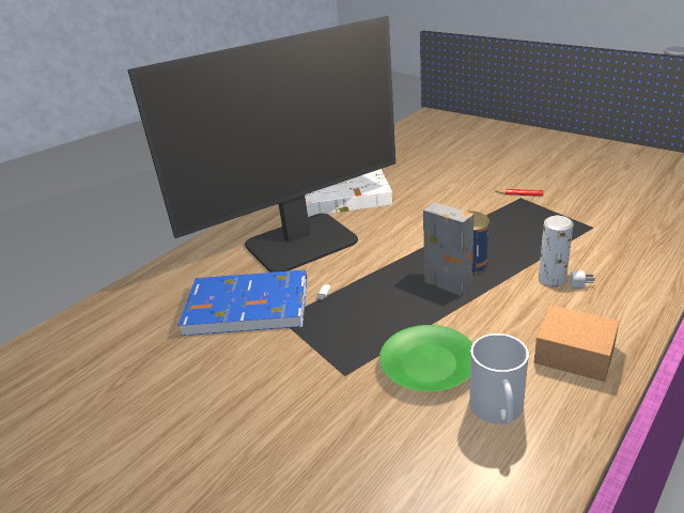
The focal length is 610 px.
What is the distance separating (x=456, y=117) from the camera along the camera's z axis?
1991 millimetres

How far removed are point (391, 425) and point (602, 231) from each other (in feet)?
2.342

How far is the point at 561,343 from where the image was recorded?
952mm

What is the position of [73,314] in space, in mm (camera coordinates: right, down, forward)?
(-531, 115, 1244)

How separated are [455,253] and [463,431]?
35.4cm

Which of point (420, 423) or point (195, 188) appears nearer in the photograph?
point (420, 423)

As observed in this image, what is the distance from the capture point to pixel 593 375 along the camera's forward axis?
3.125ft

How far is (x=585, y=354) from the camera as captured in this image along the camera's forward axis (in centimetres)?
94.0

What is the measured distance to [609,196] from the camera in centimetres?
145.4

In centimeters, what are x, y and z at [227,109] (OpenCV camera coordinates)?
(-21.6, -27.7, 116.7)

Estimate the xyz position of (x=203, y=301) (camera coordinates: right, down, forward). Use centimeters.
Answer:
(-26.5, 8.8, 119.5)

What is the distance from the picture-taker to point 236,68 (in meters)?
1.143

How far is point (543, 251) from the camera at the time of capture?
1144mm

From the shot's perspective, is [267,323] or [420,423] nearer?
[420,423]

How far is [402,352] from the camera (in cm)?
104.5

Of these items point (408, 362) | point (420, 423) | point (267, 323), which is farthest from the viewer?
point (267, 323)

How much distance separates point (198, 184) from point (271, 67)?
0.265 meters

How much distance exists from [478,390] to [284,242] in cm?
64.1

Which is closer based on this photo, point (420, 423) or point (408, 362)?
point (420, 423)

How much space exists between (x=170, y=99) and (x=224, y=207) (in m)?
0.242

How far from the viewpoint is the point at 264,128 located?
122.3cm

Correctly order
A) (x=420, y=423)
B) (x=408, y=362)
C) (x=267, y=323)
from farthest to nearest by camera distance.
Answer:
1. (x=267, y=323)
2. (x=408, y=362)
3. (x=420, y=423)

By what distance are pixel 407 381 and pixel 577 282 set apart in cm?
40.9
